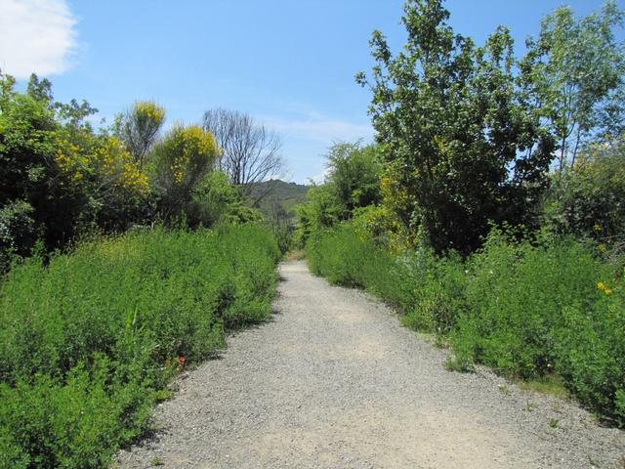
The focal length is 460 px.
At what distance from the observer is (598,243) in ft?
29.2

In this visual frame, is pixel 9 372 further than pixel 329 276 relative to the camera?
No

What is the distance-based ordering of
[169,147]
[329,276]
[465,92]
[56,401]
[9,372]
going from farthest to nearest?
[169,147]
[329,276]
[465,92]
[9,372]
[56,401]

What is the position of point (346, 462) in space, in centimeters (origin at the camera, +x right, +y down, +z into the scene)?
(27, 180, 361)

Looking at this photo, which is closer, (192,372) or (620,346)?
(620,346)

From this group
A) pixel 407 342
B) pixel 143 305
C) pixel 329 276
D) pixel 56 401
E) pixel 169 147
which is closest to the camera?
pixel 56 401

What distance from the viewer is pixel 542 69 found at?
33.4ft

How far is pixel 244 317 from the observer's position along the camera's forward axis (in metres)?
8.52

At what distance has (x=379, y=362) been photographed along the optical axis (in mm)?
6332

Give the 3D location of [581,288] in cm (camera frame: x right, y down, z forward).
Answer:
(338, 68, 573)

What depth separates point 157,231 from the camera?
33.8 ft

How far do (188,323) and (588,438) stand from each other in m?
4.71

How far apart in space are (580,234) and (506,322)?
4946mm

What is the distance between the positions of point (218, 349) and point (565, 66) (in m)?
15.2

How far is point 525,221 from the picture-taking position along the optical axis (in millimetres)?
10422

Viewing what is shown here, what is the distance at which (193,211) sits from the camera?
20422 millimetres

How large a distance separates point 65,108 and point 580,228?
15226 mm

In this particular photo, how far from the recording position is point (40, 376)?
3.86m

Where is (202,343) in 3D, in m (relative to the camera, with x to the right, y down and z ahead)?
(-1.53, 1.52, 6.38)

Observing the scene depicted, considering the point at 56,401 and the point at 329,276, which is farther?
the point at 329,276

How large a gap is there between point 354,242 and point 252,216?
1800 cm

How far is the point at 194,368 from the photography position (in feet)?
19.5

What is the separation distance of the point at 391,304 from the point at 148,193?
38.0 feet
